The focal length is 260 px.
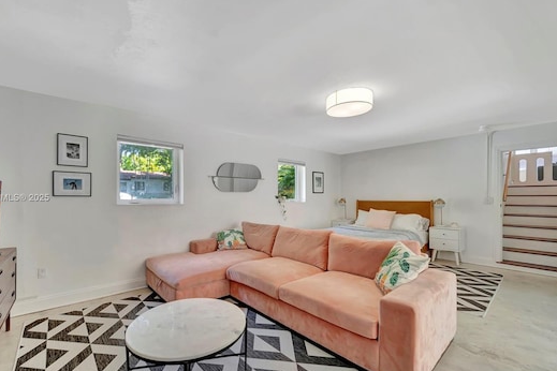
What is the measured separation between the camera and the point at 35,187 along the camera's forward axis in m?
2.39

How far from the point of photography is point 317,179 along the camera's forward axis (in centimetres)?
586

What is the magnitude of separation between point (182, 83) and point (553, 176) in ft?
23.2

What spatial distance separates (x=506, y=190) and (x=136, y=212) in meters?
6.28

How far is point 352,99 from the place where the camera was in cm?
250

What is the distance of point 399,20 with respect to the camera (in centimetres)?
169

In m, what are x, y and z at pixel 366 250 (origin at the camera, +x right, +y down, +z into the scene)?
(0.81, 0.62, 2.47)

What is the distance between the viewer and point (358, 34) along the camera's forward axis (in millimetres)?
1799

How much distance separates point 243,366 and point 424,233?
429cm

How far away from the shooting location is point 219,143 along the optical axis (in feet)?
13.2

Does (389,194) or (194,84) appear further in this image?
(389,194)

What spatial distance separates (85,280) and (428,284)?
10.8 ft

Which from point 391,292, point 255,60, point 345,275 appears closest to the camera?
point 391,292

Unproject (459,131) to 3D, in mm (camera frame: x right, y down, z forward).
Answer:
(2913, -862, 4522)

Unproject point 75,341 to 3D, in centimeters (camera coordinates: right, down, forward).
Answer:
(-164, 126, 185)

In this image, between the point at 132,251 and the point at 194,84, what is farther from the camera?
the point at 132,251

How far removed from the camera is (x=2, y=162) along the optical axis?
2.24 m

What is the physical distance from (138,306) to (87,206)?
126 cm

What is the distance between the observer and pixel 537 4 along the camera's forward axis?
1.65 metres

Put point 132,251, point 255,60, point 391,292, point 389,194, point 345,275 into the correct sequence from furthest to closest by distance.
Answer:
point 389,194 → point 132,251 → point 345,275 → point 255,60 → point 391,292

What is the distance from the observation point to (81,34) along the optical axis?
1.64 metres

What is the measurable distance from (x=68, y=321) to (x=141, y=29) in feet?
8.41

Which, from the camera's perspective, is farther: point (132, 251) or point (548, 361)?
point (132, 251)
